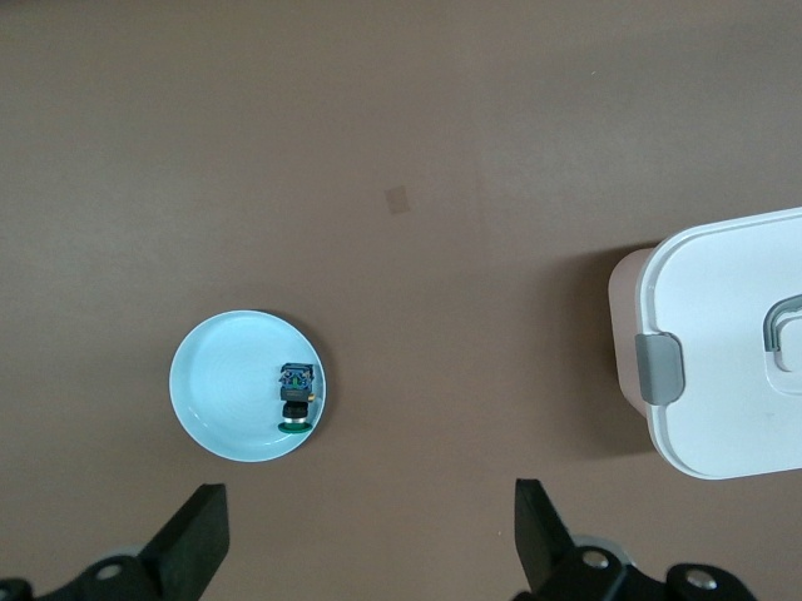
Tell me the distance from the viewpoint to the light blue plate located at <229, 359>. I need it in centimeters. around 58.2 cm
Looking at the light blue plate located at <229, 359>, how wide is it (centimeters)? around 18.4 cm
